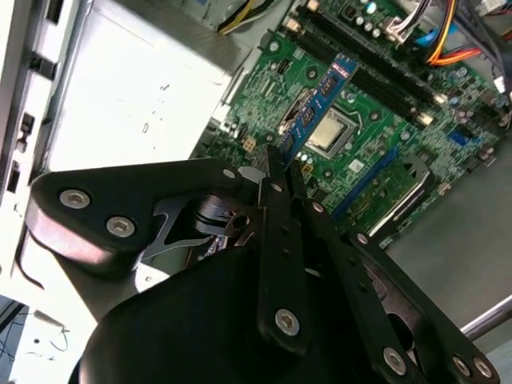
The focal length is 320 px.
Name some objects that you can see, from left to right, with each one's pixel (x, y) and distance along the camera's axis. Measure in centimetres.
green expansion card: [399, 135]; 31.8 cm
silver metal rod: [501, 312]; 22.0 cm

